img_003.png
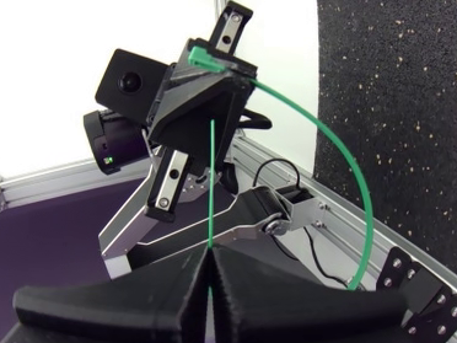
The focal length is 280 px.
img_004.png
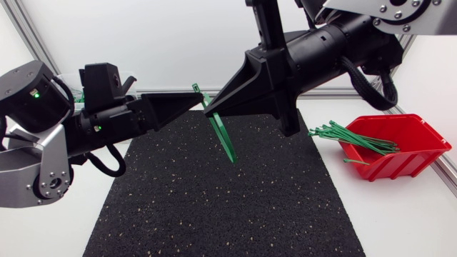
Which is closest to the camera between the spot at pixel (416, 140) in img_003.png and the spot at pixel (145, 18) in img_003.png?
The spot at pixel (416, 140) in img_003.png is nearer the lens.

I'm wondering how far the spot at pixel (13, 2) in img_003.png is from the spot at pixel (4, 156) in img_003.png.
Roughly 16.9 inches in a straight line.

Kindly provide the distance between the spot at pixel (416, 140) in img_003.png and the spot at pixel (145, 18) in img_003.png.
About 26.3 inches apart.

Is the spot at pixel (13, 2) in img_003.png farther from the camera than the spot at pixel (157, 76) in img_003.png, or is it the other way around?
The spot at pixel (13, 2) in img_003.png is further.

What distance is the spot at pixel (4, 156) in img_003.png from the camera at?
It's about 23.4 inches away.

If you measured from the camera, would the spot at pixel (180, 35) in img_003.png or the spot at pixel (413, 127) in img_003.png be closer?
The spot at pixel (413, 127) in img_003.png is nearer.

